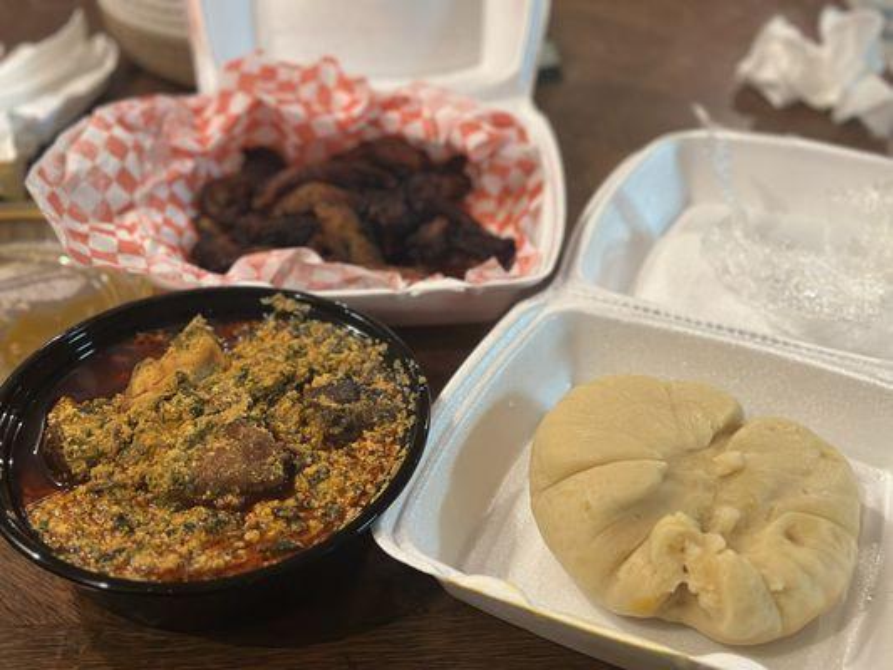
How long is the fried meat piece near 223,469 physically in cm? 5.3
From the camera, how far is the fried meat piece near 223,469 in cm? 46.9
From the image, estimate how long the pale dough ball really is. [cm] 12.4
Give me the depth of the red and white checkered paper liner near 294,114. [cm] 68.5
